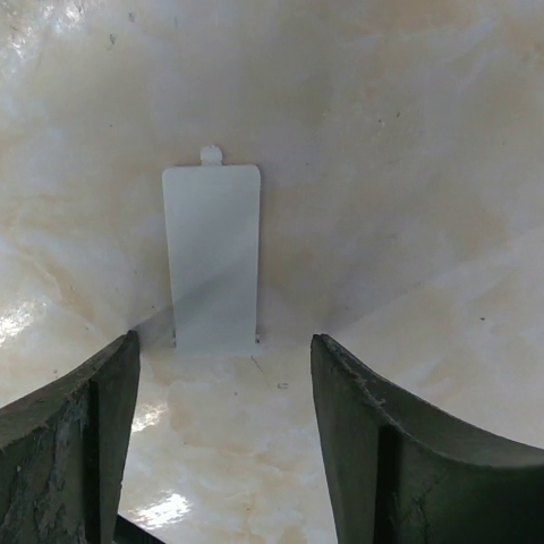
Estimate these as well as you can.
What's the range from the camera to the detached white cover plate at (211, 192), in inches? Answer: Looks like 4.9 inches.
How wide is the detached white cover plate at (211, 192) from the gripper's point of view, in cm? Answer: Somewhere near 2.4 centimetres.
